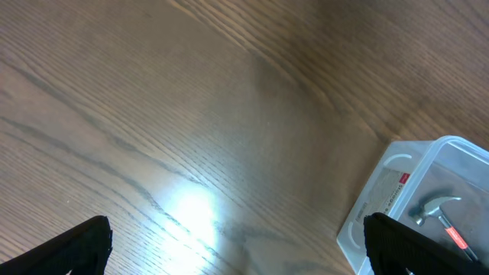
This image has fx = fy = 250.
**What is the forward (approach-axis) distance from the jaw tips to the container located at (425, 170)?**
13.5 cm along the approach axis.

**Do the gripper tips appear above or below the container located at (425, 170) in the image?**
The gripper tips appear below the container located at (425, 170) in the image.

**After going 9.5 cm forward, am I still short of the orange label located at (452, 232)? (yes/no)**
yes

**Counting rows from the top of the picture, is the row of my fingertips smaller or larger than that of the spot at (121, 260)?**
The row number is smaller for the fingertips.

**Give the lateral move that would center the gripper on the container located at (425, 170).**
It comes to 17.8 cm right.

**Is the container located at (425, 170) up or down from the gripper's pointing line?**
To aim directly at the container located at (425, 170), the end effector must shift, in its own frame, down.

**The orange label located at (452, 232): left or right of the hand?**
The orange label located at (452, 232)? right.

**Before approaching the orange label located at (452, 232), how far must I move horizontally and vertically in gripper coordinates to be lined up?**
The gripper should go 28.2 cm right and 19.1 cm down.

